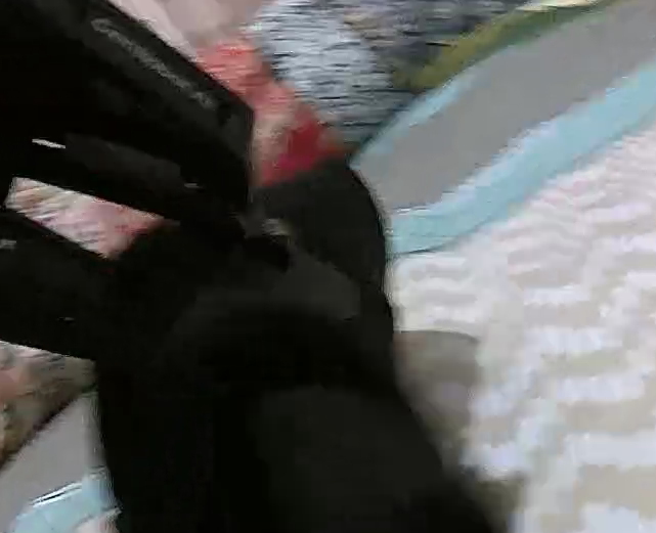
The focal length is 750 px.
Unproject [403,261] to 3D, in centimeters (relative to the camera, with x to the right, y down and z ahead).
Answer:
(4.4, -0.3, 44.4)

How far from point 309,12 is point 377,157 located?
20.8cm

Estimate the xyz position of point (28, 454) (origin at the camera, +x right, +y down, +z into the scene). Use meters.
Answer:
(-0.322, 0.186, 0.753)

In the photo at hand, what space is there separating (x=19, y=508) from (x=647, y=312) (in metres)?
0.583

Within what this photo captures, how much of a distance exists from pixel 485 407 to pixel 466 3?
58.9 centimetres

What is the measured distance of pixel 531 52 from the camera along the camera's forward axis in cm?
64.2

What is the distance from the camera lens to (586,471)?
7.85 inches

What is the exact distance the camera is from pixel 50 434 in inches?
29.47

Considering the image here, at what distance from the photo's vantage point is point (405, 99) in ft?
2.515

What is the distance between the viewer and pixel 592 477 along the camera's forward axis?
0.196m

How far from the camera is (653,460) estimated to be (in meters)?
0.185

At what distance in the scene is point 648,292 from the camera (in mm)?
253

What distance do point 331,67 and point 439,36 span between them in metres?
0.113

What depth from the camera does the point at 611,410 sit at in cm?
21.5

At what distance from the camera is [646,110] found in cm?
39.8

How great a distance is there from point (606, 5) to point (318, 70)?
0.946 feet

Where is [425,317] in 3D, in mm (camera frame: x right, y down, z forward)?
(45, 24, 357)

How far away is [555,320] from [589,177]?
0.401ft
